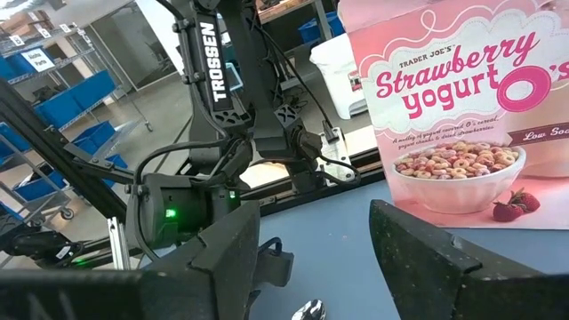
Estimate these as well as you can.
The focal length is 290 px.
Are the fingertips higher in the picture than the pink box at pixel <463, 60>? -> No.
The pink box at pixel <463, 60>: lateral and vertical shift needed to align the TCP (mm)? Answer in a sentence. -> Jog 142 millimeters right and 51 millimeters up.
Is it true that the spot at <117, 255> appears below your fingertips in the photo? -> Yes.
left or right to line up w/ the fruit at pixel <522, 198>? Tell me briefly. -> Right, that's it.
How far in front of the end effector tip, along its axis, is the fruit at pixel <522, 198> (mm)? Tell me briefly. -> Approx. 175 millimeters.
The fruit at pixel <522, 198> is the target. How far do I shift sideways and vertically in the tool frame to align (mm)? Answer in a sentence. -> It's 242 millimeters right and 88 millimeters down in the gripper's frame.
